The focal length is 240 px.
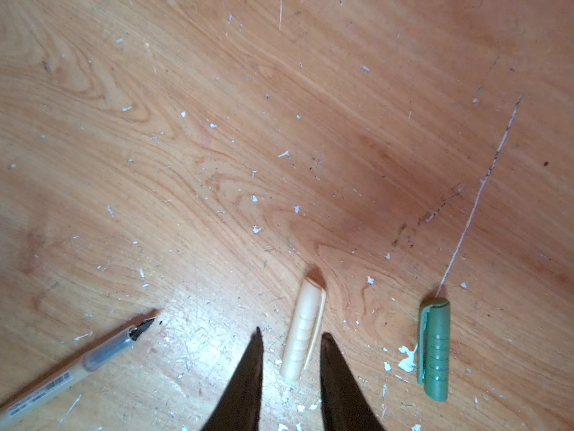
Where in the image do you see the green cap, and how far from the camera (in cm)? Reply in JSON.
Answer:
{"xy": [436, 350], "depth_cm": 15.0}

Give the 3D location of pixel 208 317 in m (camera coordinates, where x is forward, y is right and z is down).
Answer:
(0.156, -0.050, 0.060)

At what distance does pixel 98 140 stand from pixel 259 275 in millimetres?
125

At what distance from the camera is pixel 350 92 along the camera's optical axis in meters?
0.148

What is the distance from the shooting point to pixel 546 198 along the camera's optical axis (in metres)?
0.156

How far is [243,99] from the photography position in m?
0.147

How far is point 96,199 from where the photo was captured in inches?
5.91

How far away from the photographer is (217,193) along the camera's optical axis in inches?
5.95

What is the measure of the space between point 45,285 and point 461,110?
0.281m

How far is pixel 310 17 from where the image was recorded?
0.475 feet

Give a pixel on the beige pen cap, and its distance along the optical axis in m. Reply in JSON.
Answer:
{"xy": [304, 332], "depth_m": 0.158}

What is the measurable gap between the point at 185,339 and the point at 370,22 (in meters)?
0.220

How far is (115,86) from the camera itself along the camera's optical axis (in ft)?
0.477

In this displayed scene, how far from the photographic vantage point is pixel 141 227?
15.2 centimetres

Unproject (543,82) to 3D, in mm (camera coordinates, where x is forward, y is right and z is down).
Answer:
(151, 167, -81)

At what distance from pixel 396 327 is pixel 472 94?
0.150m
